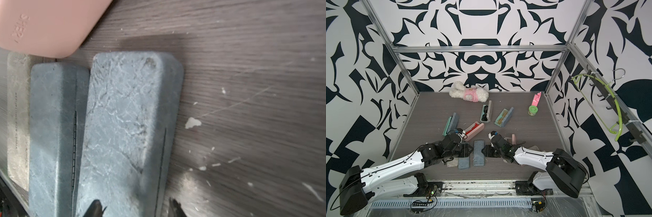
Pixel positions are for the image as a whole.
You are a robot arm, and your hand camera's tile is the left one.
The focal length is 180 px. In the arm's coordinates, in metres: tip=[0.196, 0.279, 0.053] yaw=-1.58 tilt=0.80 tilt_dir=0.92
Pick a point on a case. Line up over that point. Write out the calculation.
Case: pixel (127, 139)
Going straight down, the gripper lands at: (177, 181)
Gap right in the picture ≈ -0.016 m
Gap up in the picture ≈ 0.031 m
Picture right, in the arm's axes = (cos(yaw), sin(yaw)) = (cos(-1.58), sin(-1.58)) = (-0.009, -1.000)
Picture up, in the arm's axes = (-sin(yaw), cos(yaw)) = (1.000, -0.009)
Move = gap right × picture right + gap up × picture up = -0.016 × (-0.009, -1.000) + 0.031 × (1.000, -0.009) = (0.031, 0.016) m
New position = tip + move = (0.196, 0.279) + (0.031, 0.016) = (0.227, 0.295) m
Length of the move = √(0.031² + 0.016²) = 0.035 m
Lined up before the move (within 0.02 m)? 0.035 ≥ 0.02, so no
